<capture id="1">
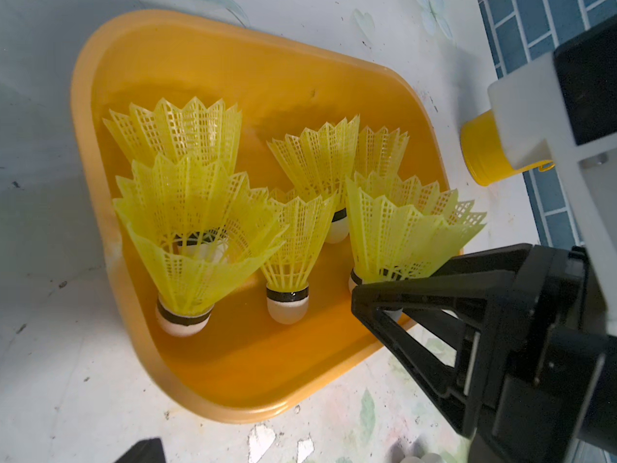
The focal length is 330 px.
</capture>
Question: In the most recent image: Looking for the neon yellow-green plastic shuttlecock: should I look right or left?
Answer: left

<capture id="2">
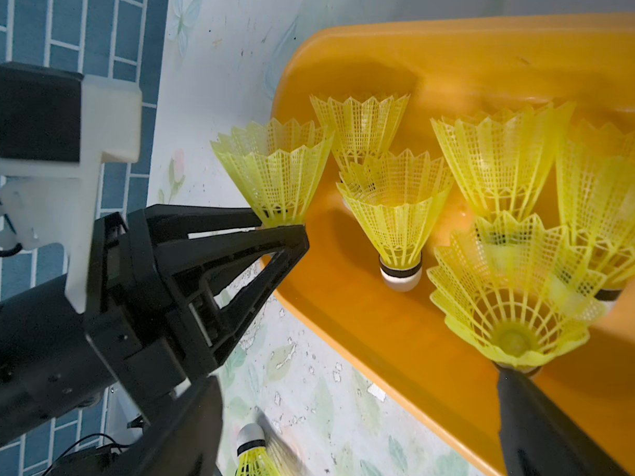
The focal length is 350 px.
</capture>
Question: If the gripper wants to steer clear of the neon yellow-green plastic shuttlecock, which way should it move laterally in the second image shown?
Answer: left

